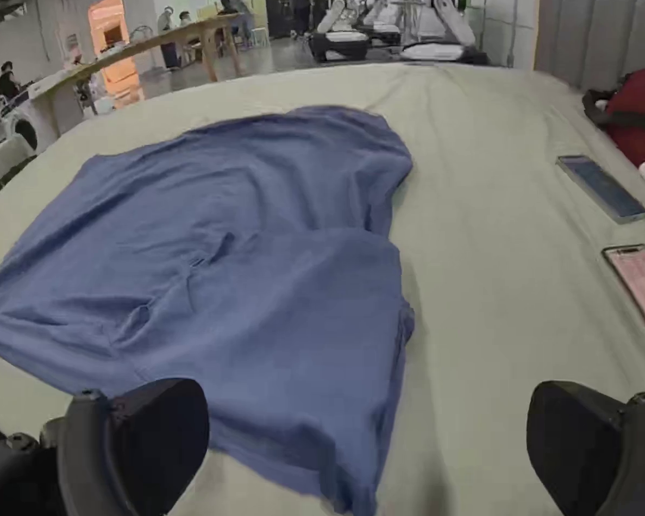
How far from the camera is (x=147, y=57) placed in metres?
5.144

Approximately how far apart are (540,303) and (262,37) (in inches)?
290.38

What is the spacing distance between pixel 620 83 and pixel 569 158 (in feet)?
1.352

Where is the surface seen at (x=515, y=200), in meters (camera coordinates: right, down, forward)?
(0.207, -0.062, 0.284)

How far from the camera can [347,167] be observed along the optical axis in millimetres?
349

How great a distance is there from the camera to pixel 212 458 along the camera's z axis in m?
0.158

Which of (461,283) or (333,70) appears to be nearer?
(461,283)

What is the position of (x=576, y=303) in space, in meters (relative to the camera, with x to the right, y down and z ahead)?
(0.197, 0.040, 0.185)

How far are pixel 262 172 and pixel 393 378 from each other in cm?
28.9

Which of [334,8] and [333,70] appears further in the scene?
[334,8]

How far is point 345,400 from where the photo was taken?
0.165 metres

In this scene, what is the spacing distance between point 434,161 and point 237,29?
667.6cm

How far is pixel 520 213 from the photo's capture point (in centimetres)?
26.8

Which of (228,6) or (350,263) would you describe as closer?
(350,263)

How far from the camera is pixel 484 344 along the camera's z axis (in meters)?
0.183

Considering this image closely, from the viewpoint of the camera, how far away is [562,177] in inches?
11.95

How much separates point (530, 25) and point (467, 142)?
2.956 m

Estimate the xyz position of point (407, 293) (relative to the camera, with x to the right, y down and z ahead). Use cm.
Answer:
(6.3, 2.7, 22.4)

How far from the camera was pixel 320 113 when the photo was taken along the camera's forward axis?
445mm

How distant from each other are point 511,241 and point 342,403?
204 millimetres

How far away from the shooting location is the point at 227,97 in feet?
2.494

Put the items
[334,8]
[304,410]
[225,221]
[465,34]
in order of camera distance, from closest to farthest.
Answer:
[304,410]
[225,221]
[465,34]
[334,8]

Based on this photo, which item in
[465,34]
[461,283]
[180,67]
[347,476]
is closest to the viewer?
[347,476]
